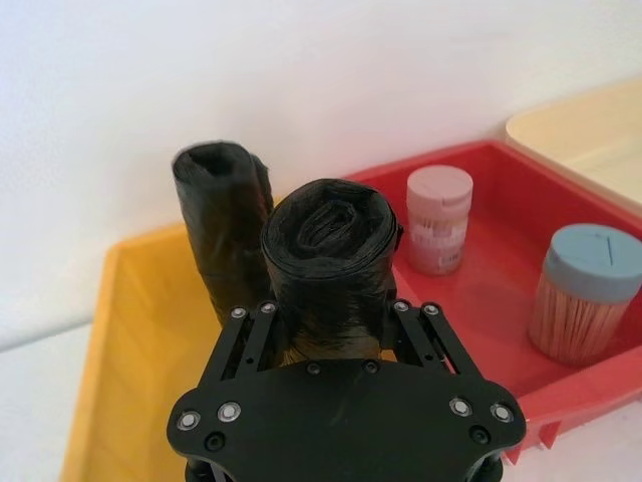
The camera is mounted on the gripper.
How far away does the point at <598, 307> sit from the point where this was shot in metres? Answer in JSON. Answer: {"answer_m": 0.233}
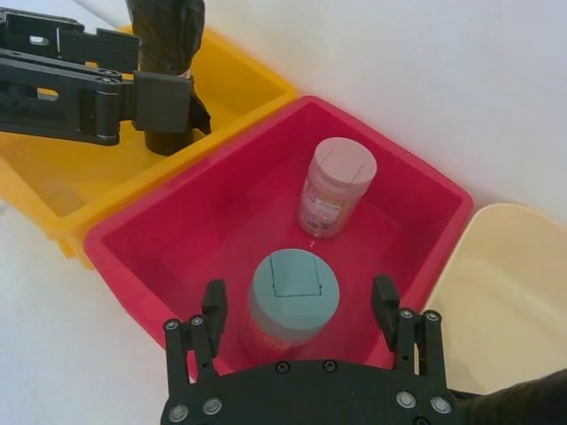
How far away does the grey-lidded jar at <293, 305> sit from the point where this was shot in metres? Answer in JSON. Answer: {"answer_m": 0.187}
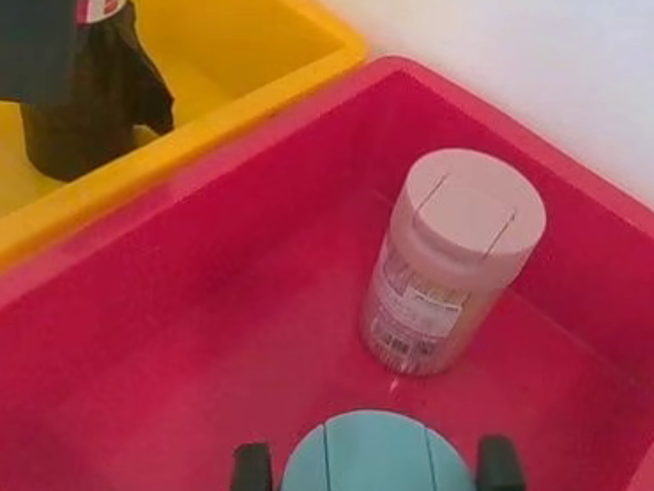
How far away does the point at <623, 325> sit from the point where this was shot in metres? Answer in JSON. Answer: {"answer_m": 0.283}
